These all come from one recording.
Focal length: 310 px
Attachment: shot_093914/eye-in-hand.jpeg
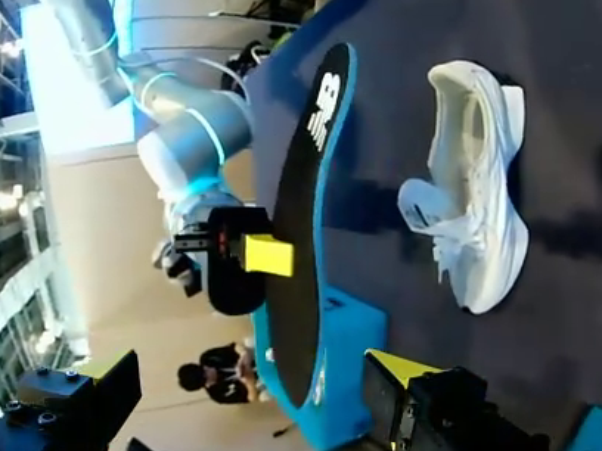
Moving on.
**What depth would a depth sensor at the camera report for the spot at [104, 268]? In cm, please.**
216

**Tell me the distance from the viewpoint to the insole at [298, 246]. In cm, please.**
20

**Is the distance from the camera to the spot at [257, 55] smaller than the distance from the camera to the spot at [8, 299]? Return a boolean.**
True

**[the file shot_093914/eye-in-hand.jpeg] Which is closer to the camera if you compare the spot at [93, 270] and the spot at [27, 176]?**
spot at [93, 270]

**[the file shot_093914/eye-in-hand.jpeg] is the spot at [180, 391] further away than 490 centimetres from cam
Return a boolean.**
False

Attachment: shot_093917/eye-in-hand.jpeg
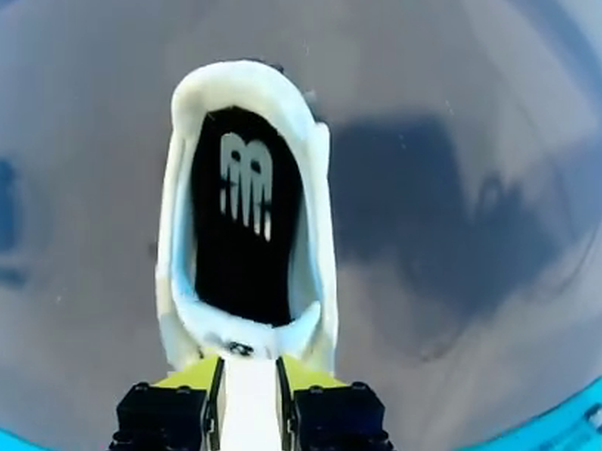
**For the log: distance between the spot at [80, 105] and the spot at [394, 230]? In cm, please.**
26

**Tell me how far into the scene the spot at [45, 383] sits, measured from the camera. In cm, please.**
22

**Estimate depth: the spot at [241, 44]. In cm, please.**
20

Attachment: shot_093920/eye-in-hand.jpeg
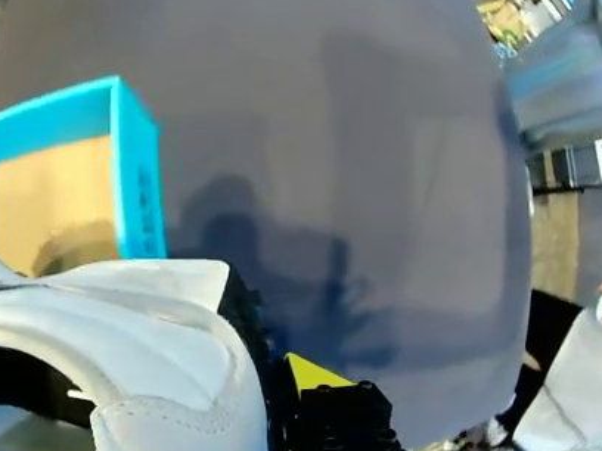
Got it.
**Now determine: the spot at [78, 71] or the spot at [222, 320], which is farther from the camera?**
spot at [78, 71]

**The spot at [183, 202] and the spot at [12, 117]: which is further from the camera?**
spot at [183, 202]

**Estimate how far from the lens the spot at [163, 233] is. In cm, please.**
36

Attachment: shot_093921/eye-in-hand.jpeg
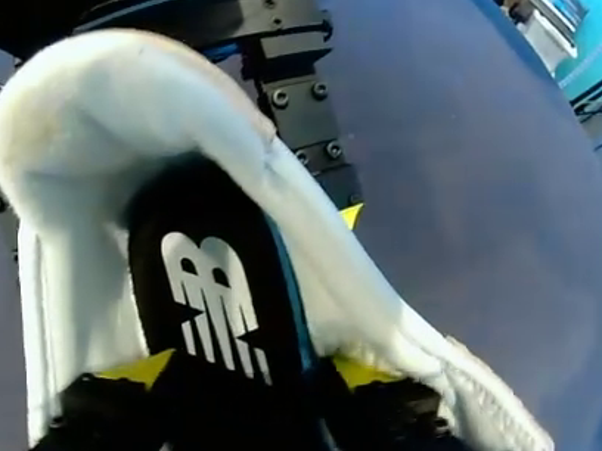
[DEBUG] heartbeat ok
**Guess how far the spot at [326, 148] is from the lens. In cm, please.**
9

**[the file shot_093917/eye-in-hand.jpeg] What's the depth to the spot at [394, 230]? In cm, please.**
22

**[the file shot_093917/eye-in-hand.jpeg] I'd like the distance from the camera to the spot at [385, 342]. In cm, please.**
23

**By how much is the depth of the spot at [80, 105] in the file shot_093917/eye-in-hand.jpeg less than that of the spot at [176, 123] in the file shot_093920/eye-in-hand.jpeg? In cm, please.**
17

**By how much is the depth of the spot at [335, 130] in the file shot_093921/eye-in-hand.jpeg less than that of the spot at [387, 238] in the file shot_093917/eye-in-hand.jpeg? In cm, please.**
13

